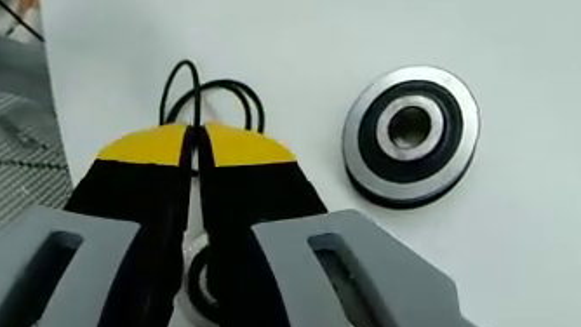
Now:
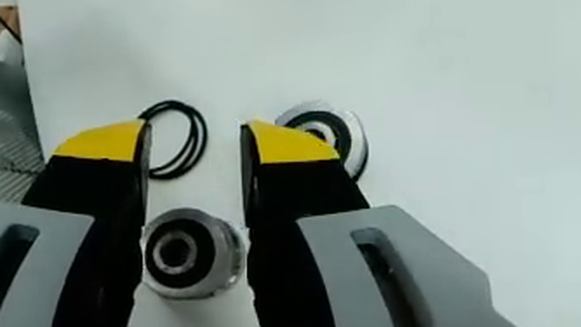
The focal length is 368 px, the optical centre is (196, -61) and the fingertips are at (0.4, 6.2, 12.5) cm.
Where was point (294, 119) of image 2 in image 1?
[384, 92]
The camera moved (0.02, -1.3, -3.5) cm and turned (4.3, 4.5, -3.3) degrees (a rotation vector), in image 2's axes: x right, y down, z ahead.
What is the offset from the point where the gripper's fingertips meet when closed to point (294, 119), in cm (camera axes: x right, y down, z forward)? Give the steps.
Match in image 1: (384, 92)
Lens distortion: too large to triangulate
Depth by eye ≈ 13.3 cm
Right of the camera ≈ 4.0 cm
Down from the camera ≈ 7.3 cm
From the fingertips = (right, down, depth) − fingertips = (4.0, 7.3, 13.3) − (0.4, 6.2, 12.5) = (3.6, 1.1, 0.8) cm
Is that point where the fingertips would close? maybe
